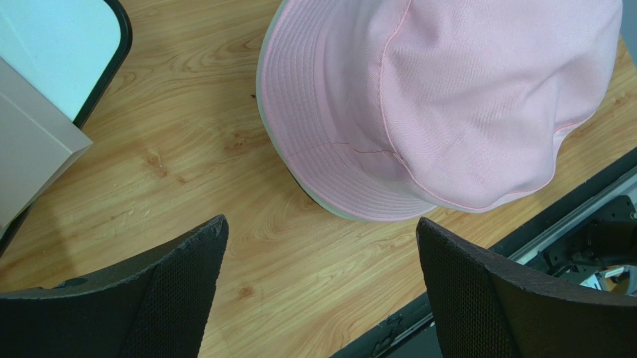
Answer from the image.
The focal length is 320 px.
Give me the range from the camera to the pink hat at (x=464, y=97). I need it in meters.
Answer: roughly 0.172 metres
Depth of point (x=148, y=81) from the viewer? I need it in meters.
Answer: roughly 0.352 metres
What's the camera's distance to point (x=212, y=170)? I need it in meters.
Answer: roughly 0.362 metres
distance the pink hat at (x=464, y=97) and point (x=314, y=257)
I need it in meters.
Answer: roughly 0.266 metres
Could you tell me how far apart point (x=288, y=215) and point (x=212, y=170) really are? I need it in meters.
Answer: roughly 0.100 metres
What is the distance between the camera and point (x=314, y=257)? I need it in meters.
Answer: roughly 0.384 metres
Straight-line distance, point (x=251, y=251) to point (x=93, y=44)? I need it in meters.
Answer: roughly 0.240 metres
